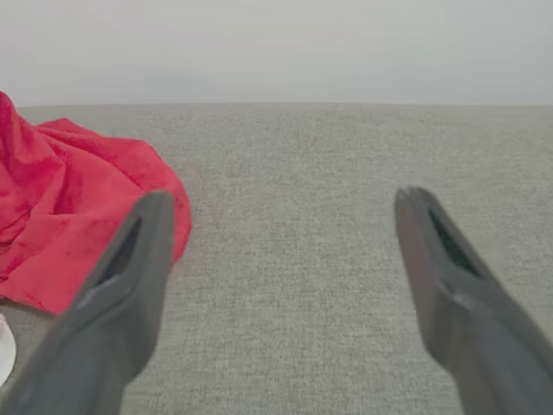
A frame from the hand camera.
**Question:** Length of the straight line joining point column 93, row 100 and point column 286, row 24? Give it in inches. Digits only.
**Answer:** 10.4

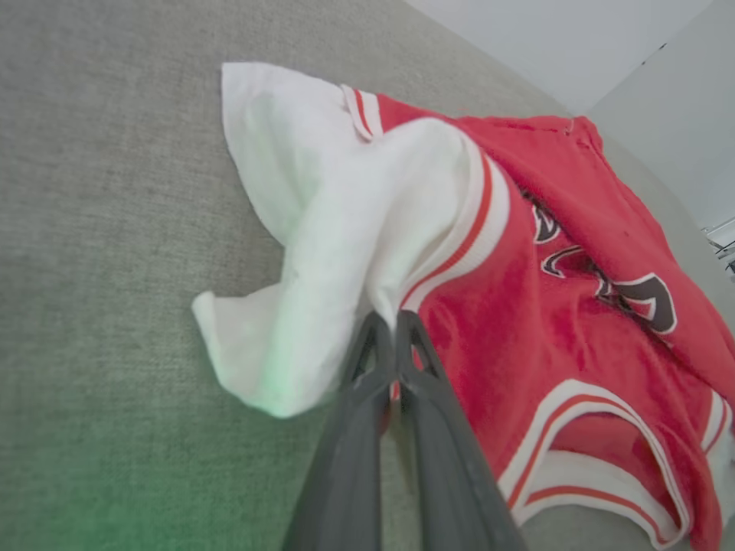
**Question:** Length of the straight line joining point column 16, row 257 and point column 123, row 346? Give it in inches. Digits only.
**Answer:** 1.6

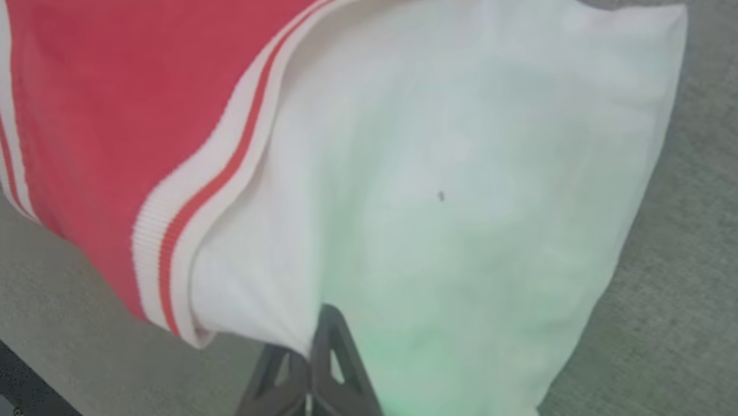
**Question:** Length of the straight line joining the garment seen at column 455, row 208 and point column 430, row 242? Give it in inches. Digits only.
**Answer:** 0.4

